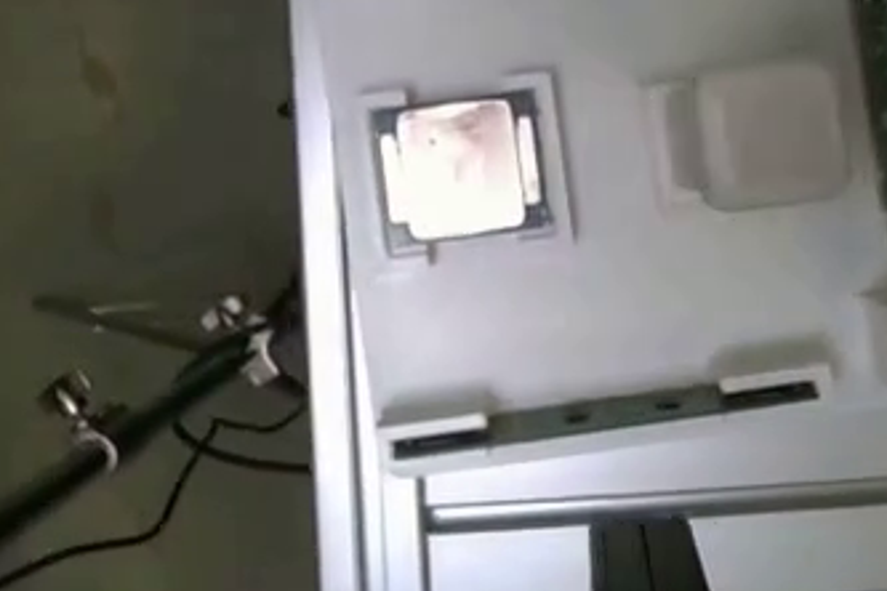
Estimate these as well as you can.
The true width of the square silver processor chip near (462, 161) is 2 inches.
